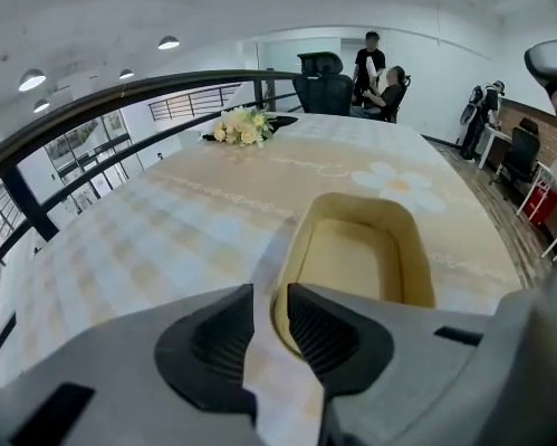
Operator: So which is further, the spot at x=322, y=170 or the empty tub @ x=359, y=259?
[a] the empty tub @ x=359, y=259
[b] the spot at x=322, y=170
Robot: [b] the spot at x=322, y=170
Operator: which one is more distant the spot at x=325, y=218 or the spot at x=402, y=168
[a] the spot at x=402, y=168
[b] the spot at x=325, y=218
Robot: [a] the spot at x=402, y=168
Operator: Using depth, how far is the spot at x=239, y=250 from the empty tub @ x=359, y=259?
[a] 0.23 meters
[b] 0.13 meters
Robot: [b] 0.13 meters
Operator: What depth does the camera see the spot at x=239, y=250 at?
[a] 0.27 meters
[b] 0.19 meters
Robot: [b] 0.19 meters
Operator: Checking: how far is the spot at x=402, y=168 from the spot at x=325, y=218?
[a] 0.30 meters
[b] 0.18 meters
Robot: [a] 0.30 meters
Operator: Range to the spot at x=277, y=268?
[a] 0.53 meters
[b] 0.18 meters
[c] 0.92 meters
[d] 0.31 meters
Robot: [b] 0.18 meters
